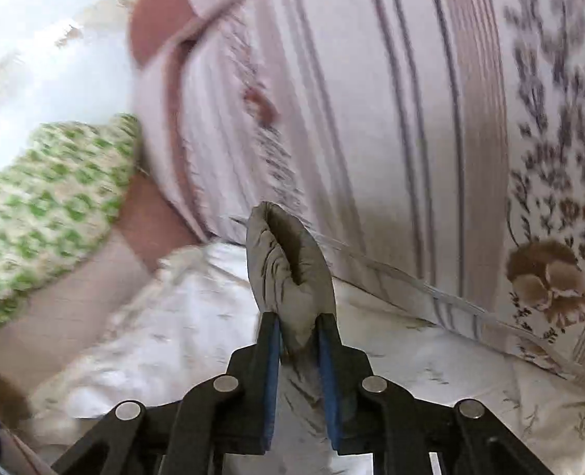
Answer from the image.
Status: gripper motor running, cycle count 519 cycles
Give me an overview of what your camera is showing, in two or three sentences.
My dark gripper fingers are at the bottom, with a crumpled grey-beige piece of cloth between them. Behind it is a pale, floral-patterned fabric surface, with a striped and flowered upholstered surface rising on the right. On the left there is a blurry green-and-white patterned item.
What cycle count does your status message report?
The status message reports a count of 519 cycles.
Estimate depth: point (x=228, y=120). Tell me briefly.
The camera is 37.4 centimeters from point (x=228, y=120).
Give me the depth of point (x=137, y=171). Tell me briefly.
It's about 54.6 centimeters away.
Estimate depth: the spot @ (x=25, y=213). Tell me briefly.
Depth: 37.9 centimeters.
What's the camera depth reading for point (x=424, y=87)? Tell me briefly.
It's about 18.0 centimeters away.
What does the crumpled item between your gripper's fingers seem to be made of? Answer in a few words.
Soft cloth or fabric.
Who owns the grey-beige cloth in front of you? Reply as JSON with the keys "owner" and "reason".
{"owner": null, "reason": "I can't tell from the photo who owns the cloth."}
